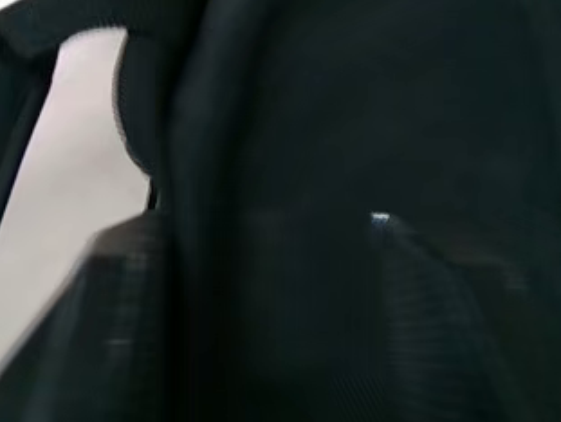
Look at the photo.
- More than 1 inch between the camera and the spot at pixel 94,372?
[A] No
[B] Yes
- B
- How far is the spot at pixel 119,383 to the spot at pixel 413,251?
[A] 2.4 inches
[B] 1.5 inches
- B
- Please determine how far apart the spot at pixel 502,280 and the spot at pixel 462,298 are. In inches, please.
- 0.2 inches
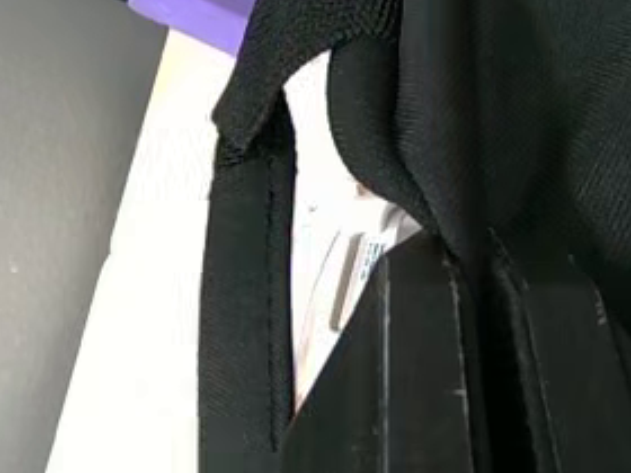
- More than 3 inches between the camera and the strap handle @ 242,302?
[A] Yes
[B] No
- A
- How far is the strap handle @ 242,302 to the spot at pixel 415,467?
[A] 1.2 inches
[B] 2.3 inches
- B
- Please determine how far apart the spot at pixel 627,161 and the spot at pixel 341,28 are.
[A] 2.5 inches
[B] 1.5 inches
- B
